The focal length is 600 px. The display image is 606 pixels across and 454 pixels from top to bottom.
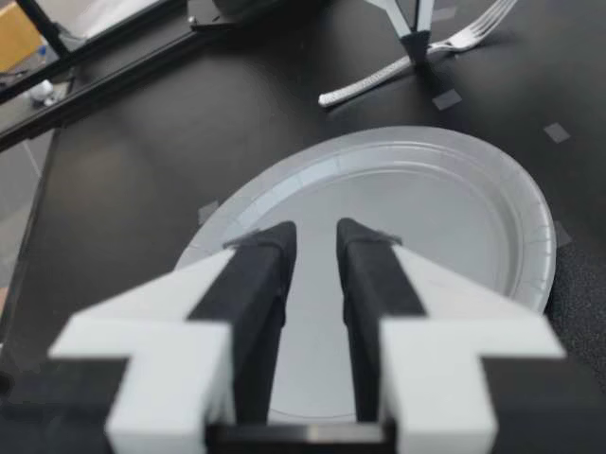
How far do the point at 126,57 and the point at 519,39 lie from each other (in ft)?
1.844

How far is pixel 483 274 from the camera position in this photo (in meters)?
0.338

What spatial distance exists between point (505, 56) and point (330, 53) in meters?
0.184

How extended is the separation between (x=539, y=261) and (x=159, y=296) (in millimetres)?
281

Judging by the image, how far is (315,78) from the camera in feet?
1.883

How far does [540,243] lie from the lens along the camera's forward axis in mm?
326

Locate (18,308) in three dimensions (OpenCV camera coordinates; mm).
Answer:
(-243, 63, 520)

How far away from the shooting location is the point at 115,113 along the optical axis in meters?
0.723

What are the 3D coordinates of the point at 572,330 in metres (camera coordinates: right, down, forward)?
(0.133, 0.047, 0.295)

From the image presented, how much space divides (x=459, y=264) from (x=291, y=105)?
0.270 m

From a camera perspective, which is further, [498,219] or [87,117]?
[87,117]

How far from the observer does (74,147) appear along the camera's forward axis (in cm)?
70.7

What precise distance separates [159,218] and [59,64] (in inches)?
20.61

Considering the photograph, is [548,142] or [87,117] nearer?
[548,142]

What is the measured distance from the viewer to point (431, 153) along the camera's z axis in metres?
0.421

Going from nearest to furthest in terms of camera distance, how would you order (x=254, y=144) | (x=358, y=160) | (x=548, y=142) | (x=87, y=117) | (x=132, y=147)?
(x=548, y=142), (x=358, y=160), (x=254, y=144), (x=132, y=147), (x=87, y=117)

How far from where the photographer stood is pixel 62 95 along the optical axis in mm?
855

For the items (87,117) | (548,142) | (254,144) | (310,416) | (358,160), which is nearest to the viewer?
(310,416)

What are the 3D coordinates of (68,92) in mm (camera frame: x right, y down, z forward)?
(-326, -203, 848)

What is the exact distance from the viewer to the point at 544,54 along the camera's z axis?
452mm

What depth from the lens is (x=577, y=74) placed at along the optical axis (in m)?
0.421

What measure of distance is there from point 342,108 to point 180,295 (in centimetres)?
45.9

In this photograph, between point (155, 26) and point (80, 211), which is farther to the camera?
point (155, 26)
